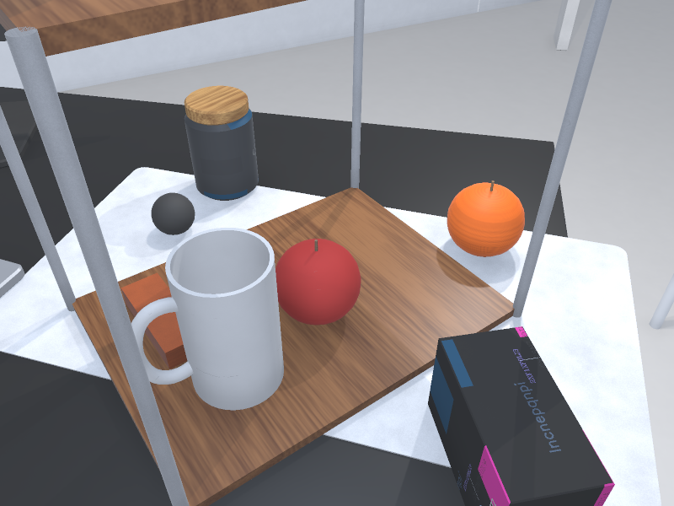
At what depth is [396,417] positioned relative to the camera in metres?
0.44

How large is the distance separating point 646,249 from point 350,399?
1617mm

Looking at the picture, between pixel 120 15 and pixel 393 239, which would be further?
pixel 393 239

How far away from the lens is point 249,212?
25.02 inches

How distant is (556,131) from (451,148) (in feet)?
5.84

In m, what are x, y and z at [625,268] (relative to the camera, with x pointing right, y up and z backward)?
(0.277, -0.015, -0.565)

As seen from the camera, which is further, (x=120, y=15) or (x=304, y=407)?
(x=304, y=407)

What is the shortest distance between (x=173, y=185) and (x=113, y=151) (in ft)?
0.40

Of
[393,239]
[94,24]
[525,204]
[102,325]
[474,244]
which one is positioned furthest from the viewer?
[525,204]

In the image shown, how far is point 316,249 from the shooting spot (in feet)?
1.52

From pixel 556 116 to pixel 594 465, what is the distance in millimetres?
2336

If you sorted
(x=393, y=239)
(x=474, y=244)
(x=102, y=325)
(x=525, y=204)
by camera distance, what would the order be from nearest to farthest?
1. (x=102, y=325)
2. (x=474, y=244)
3. (x=393, y=239)
4. (x=525, y=204)

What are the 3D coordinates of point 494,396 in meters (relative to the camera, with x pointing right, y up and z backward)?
(0.096, -0.088, -0.360)

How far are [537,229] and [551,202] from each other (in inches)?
1.03

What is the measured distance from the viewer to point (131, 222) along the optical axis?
621mm

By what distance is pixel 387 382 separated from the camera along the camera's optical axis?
0.45m

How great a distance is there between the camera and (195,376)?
0.42m

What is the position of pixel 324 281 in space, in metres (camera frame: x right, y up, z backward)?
(-0.009, -0.022, -0.453)

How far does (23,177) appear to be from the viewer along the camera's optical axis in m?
0.43

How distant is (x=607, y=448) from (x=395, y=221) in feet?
0.95

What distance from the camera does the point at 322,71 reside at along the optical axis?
278.2 centimetres

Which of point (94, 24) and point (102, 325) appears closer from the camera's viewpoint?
point (94, 24)

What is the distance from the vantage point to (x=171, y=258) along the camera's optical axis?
386 millimetres
